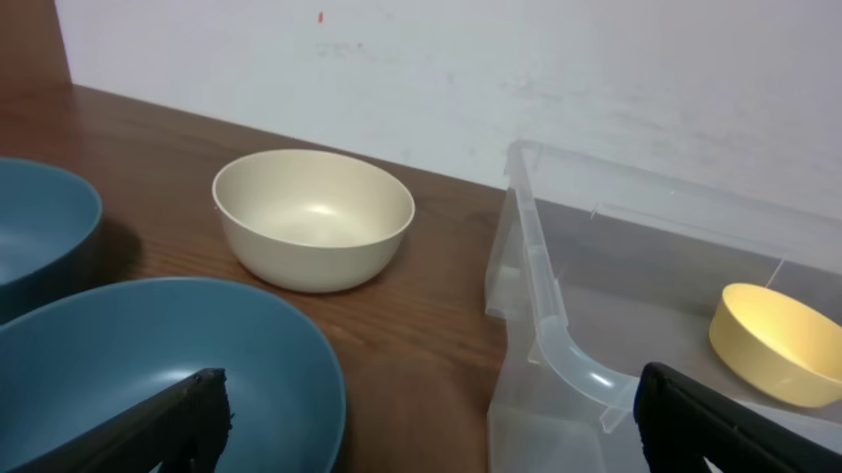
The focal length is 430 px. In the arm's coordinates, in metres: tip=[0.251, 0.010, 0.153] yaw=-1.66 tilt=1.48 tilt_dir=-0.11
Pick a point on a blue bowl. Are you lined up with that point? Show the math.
Blue bowl: at (119, 340)
Where the gripper would land if it went straight down: below the picture
Gap right in the picture ≈ -0.148 m
Gap up in the picture ≈ 0.113 m
Picture right, in the arm's axes = (cos(yaw), sin(yaw)) = (cos(-1.66), sin(-1.66)) = (-0.089, -0.996)
Picture up, in the arm's axes = (-sin(yaw), cos(yaw)) = (0.996, -0.089)
Move = gap right * picture right + gap up * picture up = -0.148 * (-0.089, -0.996) + 0.113 * (0.996, -0.089) = (0.126, 0.137) m
Goal = tip + move = (0.251, 0.010) + (0.126, 0.137) = (0.377, 0.147) m
Length of the move = sqrt(0.126^2 + 0.137^2) = 0.186 m
Lined up (within 0.02 m)? 0.186 >= 0.02, so no
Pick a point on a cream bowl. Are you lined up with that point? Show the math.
Cream bowl: at (317, 210)
Where the gripper would land if it went straight down: below the picture
Gap right in the picture ≈ -0.075 m
Gap up in the picture ≈ 0.324 m
Picture right, in the arm's axes = (cos(yaw), sin(yaw)) = (cos(-1.66), sin(-1.66)) = (-0.089, -0.996)
Picture up, in the arm's axes = (-sin(yaw), cos(yaw)) = (0.996, -0.089)
Move = gap right * picture right + gap up * picture up = -0.075 * (-0.089, -0.996) + 0.324 * (0.996, -0.089) = (0.329, 0.046) m
Goal = tip + move = (0.251, 0.010) + (0.329, 0.046) = (0.580, 0.056) m
Length of the move = sqrt(0.329^2 + 0.046^2) = 0.332 m
Lined up (within 0.02 m)? 0.332 >= 0.02, so no
